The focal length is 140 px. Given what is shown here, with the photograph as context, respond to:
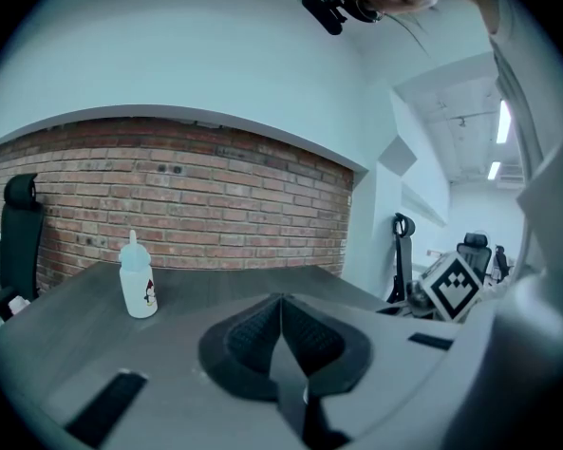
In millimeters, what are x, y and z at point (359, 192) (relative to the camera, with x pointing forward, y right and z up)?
(907, 540, 228)

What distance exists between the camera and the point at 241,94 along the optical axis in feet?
1.54

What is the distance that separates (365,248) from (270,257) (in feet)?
2.02

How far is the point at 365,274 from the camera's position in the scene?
82.6 centimetres

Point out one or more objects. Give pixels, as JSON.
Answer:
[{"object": "white squeeze bottle", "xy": [138, 277]}]

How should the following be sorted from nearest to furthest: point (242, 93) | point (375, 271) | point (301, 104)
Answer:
1. point (242, 93)
2. point (301, 104)
3. point (375, 271)

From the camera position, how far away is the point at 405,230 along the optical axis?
0.77 metres

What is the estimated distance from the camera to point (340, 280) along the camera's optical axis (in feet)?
2.18

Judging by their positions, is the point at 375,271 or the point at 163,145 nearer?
the point at 163,145

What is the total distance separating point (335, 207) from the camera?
908 mm

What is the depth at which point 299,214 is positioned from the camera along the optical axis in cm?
79.4

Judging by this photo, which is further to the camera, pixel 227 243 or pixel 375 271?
pixel 375 271

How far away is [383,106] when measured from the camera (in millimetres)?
669

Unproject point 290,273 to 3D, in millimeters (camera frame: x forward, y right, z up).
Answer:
(699, 43, -247)

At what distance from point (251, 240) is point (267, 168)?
1.220ft

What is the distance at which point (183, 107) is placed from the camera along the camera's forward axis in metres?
0.39

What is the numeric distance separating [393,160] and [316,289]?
0.98 metres

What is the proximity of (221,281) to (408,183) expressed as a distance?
1713 mm
